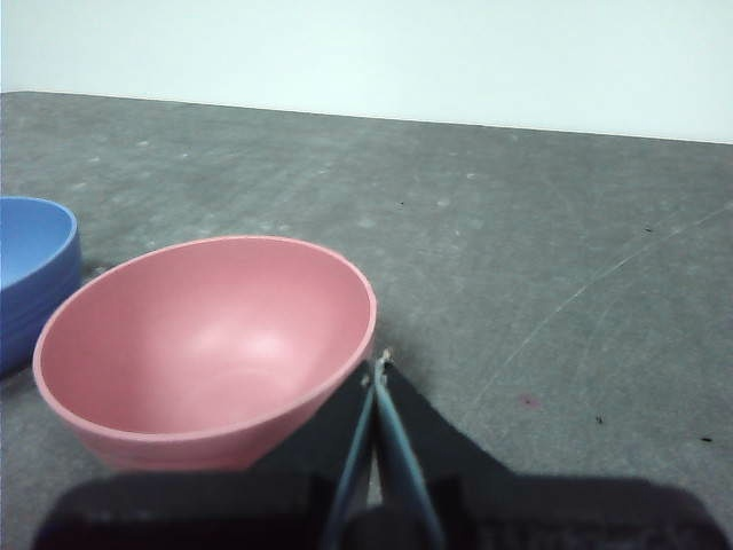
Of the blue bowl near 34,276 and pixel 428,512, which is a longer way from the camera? blue bowl near 34,276
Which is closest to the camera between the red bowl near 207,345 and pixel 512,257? red bowl near 207,345
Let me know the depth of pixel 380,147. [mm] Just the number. 678
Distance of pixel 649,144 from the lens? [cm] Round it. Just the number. 68
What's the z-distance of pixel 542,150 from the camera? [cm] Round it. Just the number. 66
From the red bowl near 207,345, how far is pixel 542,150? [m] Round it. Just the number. 0.51
